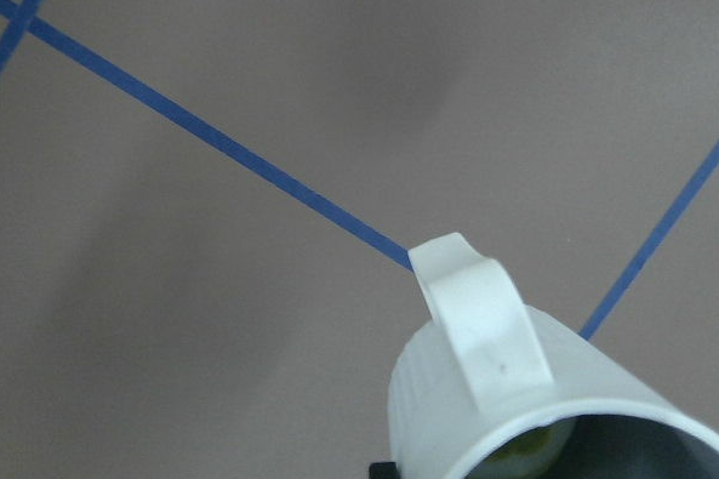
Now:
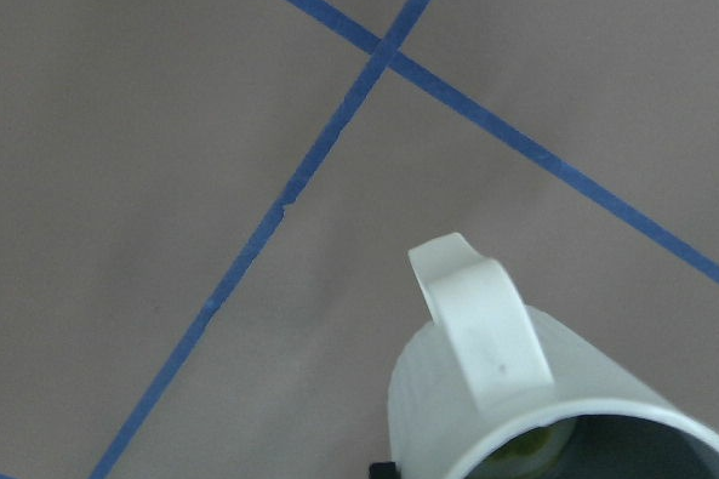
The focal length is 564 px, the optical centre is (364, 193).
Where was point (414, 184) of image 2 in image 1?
hidden
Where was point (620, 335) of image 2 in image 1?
out of view
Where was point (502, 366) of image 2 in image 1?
moved
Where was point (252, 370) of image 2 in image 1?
out of view
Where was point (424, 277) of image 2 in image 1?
moved
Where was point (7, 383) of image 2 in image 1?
out of view
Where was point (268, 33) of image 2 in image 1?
hidden
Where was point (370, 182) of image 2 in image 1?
hidden
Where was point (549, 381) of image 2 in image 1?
moved
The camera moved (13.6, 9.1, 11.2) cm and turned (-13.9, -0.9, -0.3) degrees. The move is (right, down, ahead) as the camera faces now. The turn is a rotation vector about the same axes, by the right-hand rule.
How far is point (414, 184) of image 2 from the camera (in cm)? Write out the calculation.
Same point in image 1: hidden, so can't triangulate
Depth by eye ≈ 32.0 cm
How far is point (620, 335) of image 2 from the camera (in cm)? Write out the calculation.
Same point in image 1: out of view, so can't triangulate
Depth by eye ≈ 37.8 cm
